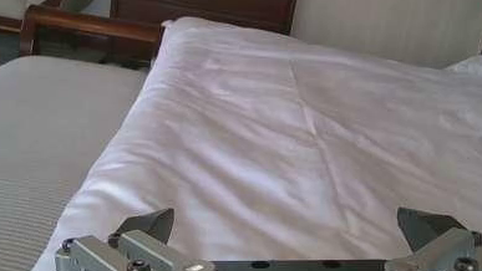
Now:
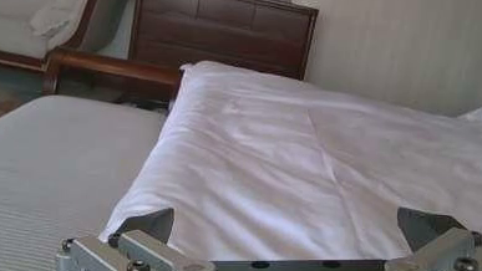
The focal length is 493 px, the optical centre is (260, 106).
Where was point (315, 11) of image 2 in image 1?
out of view
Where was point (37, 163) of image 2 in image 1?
[13, 125]
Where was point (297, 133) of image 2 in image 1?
[278, 87]
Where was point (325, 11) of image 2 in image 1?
out of view
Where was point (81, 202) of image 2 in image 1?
[58, 162]
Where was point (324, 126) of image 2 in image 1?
[307, 79]
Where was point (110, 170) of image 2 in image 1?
[88, 130]
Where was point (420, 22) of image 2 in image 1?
out of view
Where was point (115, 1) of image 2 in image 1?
out of view
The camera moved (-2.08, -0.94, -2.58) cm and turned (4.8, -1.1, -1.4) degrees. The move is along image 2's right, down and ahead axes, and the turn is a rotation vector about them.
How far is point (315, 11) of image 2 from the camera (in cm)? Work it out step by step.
Match in image 1: out of view, so can't triangulate
Estimated depth: about 313.6 cm
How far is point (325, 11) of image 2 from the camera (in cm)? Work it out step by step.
Match in image 1: out of view, so can't triangulate
Estimated depth: about 359.3 cm
